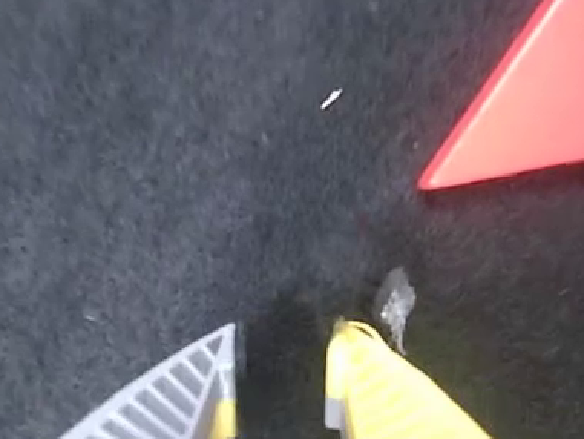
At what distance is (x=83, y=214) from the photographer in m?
0.128

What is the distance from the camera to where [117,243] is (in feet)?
0.423

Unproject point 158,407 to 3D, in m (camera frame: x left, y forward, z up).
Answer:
(0.020, 0.103, -0.028)

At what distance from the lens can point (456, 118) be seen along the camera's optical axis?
0.417ft

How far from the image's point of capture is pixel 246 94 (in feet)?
0.414

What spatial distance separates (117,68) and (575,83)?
0.079 meters

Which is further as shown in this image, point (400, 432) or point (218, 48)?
point (218, 48)

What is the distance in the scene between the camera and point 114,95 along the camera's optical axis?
0.126 m

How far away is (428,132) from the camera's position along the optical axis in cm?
12.8

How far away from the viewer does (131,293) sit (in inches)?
5.12

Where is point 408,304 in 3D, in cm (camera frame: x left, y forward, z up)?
(-2.2, 13.2, -1.6)

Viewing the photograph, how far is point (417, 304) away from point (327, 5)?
0.057 metres

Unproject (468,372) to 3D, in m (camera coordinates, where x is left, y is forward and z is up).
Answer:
(-0.034, 0.134, -0.029)

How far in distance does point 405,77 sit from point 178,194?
0.151ft

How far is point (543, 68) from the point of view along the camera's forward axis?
0.387 feet

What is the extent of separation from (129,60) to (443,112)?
0.188 ft

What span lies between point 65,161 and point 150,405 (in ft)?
0.162

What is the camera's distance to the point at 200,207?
128 mm

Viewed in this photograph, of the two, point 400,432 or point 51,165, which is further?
point 51,165
